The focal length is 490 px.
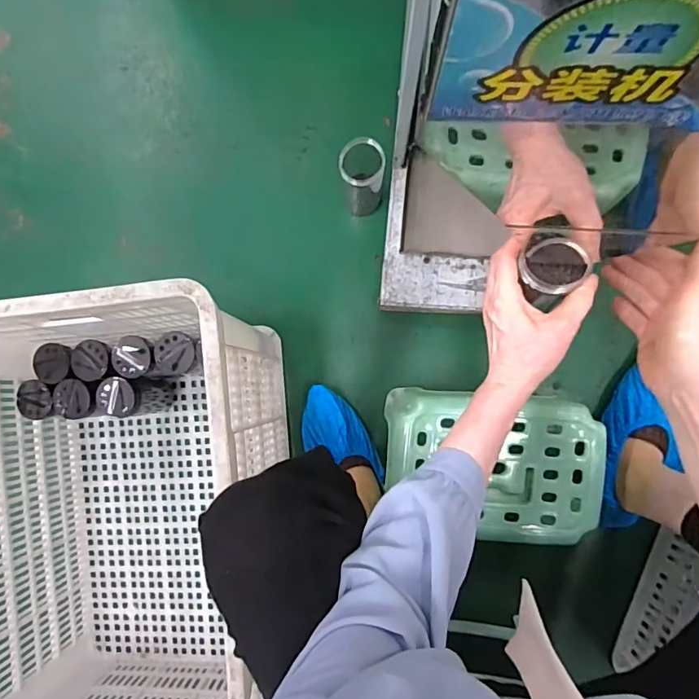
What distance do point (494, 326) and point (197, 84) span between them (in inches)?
26.80

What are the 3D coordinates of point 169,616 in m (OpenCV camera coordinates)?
(-0.321, 0.473, 0.787)

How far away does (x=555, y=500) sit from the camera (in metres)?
0.645

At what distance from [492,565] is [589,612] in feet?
0.504

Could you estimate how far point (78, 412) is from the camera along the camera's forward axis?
2.253 feet

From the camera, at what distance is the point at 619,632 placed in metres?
0.761

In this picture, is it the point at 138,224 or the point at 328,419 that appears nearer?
the point at 328,419

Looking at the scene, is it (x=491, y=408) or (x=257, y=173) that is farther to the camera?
(x=257, y=173)

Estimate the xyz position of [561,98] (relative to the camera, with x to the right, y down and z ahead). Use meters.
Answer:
(0.080, -0.096, 0.215)

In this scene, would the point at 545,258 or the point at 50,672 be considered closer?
the point at 545,258

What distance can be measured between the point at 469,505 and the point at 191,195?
2.302 ft

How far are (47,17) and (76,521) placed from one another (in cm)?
86.1

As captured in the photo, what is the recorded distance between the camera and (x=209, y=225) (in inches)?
34.01

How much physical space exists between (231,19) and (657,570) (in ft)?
3.583

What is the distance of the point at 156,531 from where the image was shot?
0.811 meters

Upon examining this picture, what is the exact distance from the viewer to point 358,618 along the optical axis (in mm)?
357

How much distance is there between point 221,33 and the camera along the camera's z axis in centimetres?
84.7

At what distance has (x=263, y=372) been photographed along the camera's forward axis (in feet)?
2.376

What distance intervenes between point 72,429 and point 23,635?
34.0 cm

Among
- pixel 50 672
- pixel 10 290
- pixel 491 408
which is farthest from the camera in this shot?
pixel 10 290

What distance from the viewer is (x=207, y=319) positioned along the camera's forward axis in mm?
487

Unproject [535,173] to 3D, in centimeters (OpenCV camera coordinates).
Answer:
(16.6, -15.7, 49.6)

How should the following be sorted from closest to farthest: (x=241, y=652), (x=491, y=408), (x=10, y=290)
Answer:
(x=241, y=652)
(x=491, y=408)
(x=10, y=290)
